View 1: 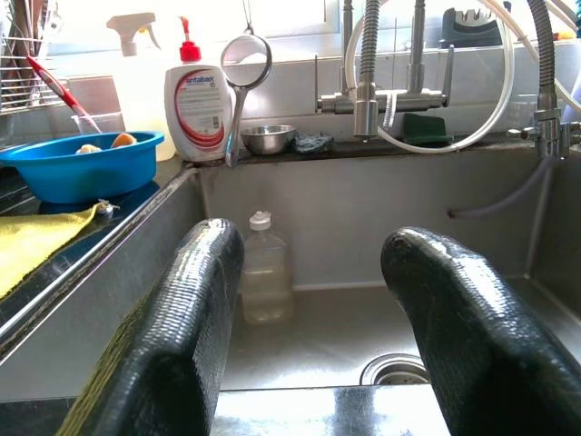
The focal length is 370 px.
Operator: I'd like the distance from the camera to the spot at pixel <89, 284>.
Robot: 25.8 cm.
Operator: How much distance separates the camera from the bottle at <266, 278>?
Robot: Roughly 52.8 cm from the viewpoint.
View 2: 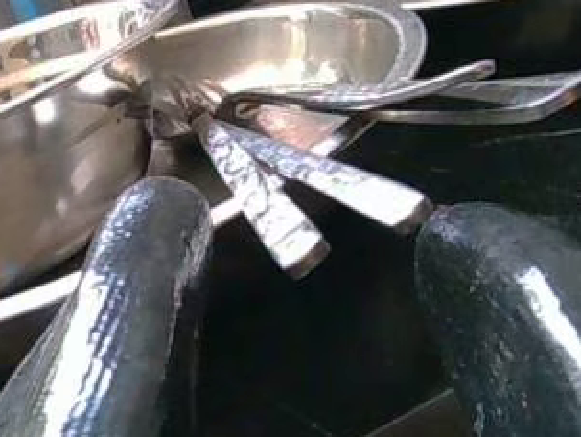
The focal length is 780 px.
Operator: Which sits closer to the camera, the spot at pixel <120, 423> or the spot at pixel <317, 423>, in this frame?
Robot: The spot at pixel <120, 423> is closer to the camera.
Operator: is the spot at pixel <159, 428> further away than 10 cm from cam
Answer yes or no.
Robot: no
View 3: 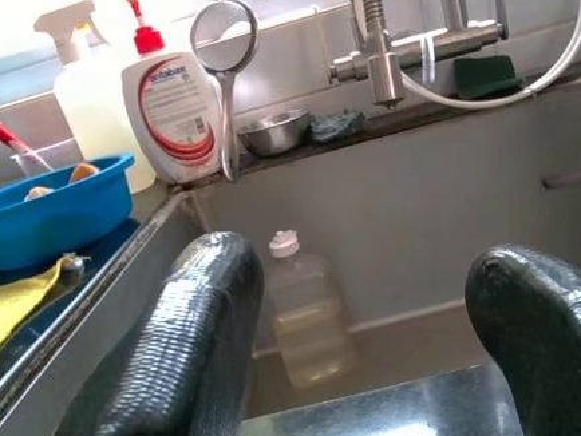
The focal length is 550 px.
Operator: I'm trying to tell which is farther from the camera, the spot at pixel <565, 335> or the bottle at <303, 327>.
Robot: The bottle at <303, 327> is more distant.
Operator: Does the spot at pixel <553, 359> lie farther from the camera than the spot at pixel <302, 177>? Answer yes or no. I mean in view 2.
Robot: no
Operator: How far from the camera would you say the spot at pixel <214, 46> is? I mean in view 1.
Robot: It's about 52.5 cm away.
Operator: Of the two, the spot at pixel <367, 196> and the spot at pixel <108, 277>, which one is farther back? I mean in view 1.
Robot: The spot at pixel <367, 196> is more distant.
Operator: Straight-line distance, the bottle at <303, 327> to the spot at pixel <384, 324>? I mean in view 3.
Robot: Estimated: 12.1 cm.
